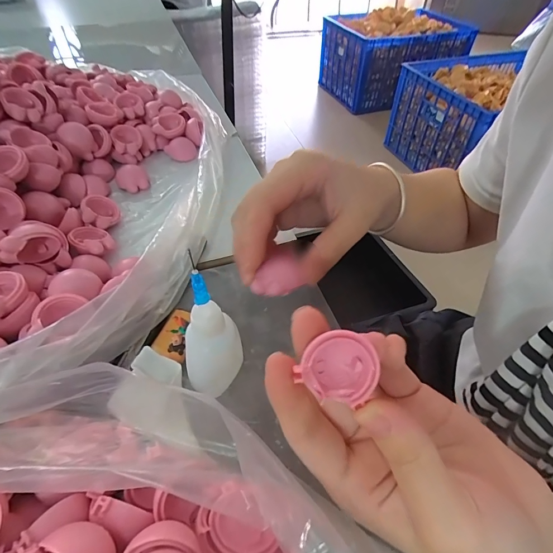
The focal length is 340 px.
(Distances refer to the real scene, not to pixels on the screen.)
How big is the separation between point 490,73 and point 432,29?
684 millimetres

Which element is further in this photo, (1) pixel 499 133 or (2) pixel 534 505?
(1) pixel 499 133

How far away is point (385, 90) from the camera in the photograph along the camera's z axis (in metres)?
2.354

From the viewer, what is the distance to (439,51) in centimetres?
223.3

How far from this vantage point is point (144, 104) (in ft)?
1.206

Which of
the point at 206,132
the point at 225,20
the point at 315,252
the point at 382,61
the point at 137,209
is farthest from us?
the point at 382,61

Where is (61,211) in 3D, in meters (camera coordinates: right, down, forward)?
(-0.171, -0.051, 0.273)

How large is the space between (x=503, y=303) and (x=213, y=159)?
0.275 m

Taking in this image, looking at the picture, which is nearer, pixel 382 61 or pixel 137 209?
pixel 137 209

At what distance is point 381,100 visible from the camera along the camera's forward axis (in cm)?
239.8

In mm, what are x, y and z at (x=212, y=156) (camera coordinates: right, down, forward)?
(-63, -117, 335)

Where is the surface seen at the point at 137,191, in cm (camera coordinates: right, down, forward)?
(-13.0, -8.0, 32.0)

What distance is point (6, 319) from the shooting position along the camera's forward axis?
18.4 cm

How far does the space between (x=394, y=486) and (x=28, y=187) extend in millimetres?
305

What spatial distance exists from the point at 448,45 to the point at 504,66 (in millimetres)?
532

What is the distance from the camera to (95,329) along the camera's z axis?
18.2 centimetres

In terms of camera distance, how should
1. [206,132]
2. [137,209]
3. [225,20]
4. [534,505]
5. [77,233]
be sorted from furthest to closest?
[225,20] > [206,132] > [137,209] > [77,233] > [534,505]

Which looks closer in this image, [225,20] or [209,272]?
[209,272]

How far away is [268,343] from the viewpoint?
0.226 m

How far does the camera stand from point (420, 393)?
0.547ft

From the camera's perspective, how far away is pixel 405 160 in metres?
1.907

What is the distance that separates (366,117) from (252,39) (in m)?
1.196

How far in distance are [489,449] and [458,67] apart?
2.213m
